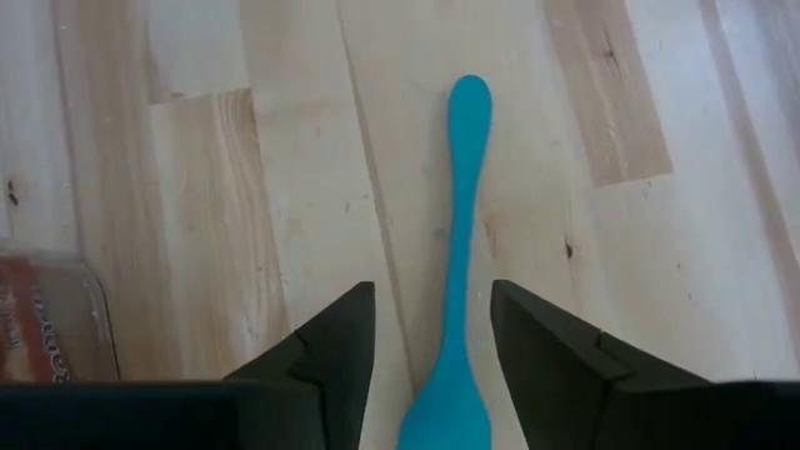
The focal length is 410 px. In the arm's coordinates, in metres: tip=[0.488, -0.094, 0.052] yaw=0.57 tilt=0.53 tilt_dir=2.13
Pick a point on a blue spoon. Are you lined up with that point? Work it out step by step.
Blue spoon: at (463, 213)
Where the gripper would land: (427, 301)
Gap right in the picture: about 0.014 m
Gap up in the picture: about 0.035 m
Picture right, in the arm's axes = (cos(yaw), sin(yaw)) = (cos(0.57), sin(0.57)) = (0.842, 0.540)
Picture up, in the arm's axes = (-sin(yaw), cos(yaw)) = (-0.540, 0.842)
Move = gap right * picture right + gap up * picture up = 0.014 * (0.842, 0.540) + 0.035 * (-0.540, 0.842) = (-0.007, 0.037) m
New position = tip + move = (0.488, -0.094) + (-0.007, 0.037) = (0.481, -0.057) m
Distance to move = sqrt((-0.007)^2 + 0.037^2) = 0.038 m
Lined up (within 0.02 m)? 0.038 >= 0.02, so no
